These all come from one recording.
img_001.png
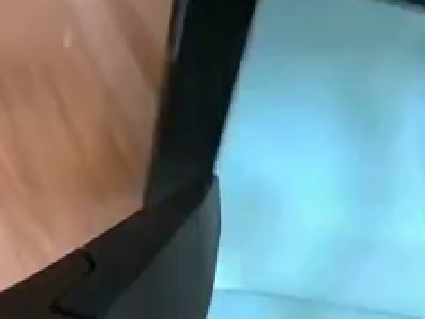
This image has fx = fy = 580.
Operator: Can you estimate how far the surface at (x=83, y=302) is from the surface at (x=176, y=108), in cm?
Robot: 7.1 centimetres
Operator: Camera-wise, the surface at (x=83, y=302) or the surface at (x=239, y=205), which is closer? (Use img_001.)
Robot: The surface at (x=83, y=302)
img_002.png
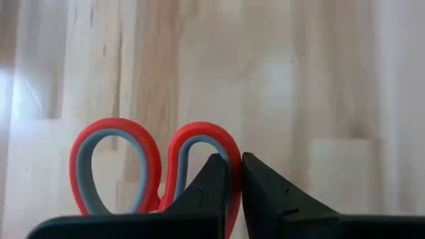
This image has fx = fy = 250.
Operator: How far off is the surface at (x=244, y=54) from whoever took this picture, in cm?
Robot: 17.2 centimetres
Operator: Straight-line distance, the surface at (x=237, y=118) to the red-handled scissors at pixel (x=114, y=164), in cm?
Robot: 9.3 centimetres
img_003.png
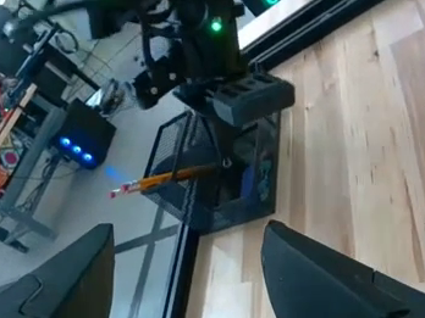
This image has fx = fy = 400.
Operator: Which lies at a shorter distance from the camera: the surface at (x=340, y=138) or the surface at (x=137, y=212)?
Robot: The surface at (x=340, y=138)
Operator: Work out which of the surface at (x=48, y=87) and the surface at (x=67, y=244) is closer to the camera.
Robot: The surface at (x=67, y=244)
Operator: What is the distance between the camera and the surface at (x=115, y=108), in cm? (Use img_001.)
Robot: 13.2 centimetres
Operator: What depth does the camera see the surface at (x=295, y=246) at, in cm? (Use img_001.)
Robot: 13.9 centimetres
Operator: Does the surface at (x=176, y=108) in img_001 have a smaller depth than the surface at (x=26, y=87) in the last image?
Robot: Yep
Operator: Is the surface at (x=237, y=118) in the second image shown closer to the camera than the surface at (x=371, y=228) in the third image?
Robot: Yep
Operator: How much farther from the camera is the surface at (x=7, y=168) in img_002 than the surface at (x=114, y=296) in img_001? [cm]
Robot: 12.7 centimetres
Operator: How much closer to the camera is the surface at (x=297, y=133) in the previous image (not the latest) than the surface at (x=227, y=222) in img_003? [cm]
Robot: 27.7 centimetres
